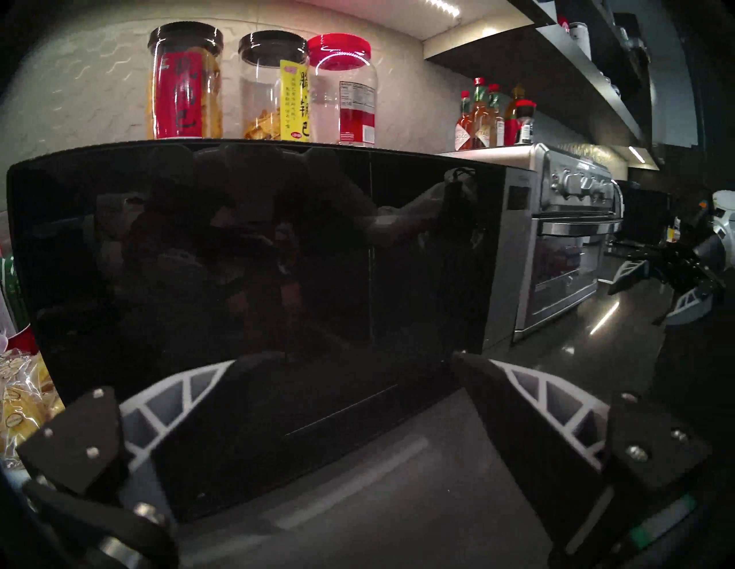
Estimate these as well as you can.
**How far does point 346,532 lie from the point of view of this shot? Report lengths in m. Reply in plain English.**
Estimated at 0.210 metres.

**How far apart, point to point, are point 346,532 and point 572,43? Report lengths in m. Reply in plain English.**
Roughly 1.023 metres in a straight line.

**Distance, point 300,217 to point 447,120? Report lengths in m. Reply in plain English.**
Straight line: 0.739 metres.

